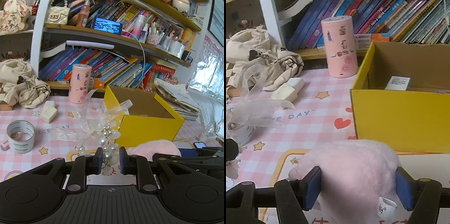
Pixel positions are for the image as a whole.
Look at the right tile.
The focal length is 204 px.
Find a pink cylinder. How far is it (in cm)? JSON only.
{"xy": [339, 45], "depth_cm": 50.4}
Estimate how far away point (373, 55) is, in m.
0.43
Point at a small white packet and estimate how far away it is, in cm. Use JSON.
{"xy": [398, 82], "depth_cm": 40.7}
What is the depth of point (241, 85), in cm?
51.5
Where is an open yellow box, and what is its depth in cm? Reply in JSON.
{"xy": [429, 123], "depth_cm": 28.7}
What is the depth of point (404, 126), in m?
0.30
